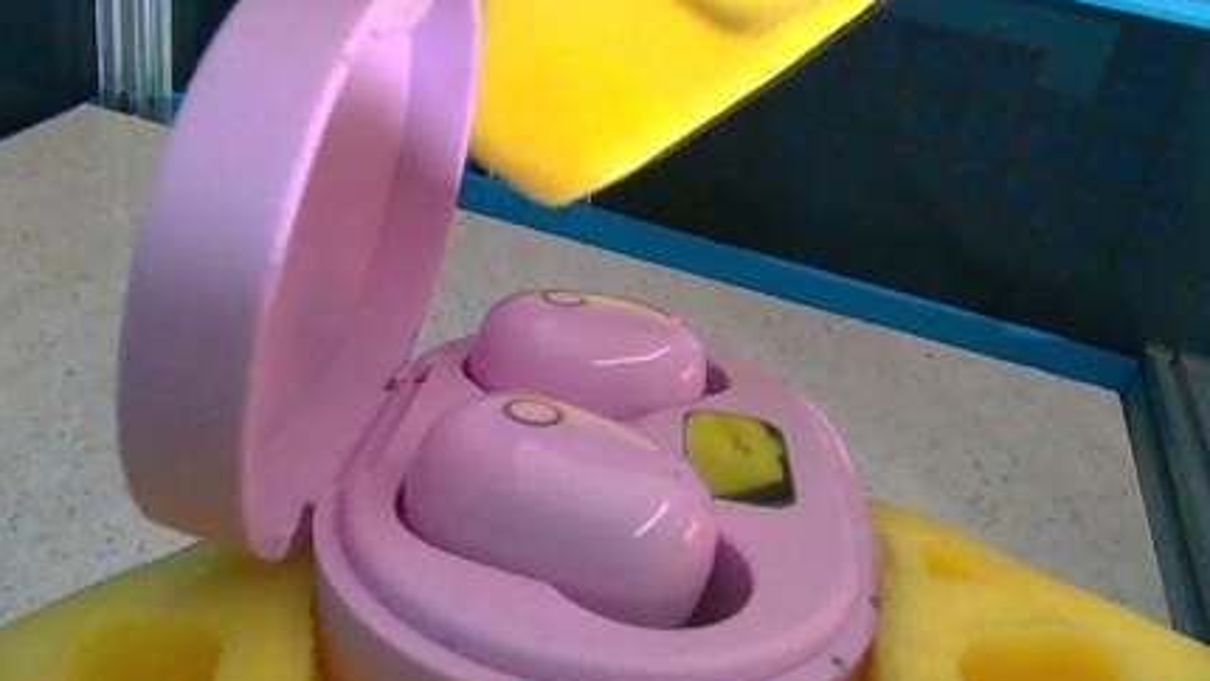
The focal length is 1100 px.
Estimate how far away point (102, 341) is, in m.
0.533
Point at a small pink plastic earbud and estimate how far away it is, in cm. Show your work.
Location: (533, 488)
Edges: (422, 442), (714, 561)
Size in pixels = sqrt((714 - 422)**2 + (561 - 442)**2) = 315 px
Real size ~ 2.0 cm
Depth = focal length * real size / size in pixels = 1100 * 2.0 / 315 = 7.0 cm
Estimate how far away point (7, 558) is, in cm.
40.4
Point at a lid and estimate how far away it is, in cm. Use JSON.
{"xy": [308, 319], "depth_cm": 8.5}
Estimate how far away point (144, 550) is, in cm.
41.8
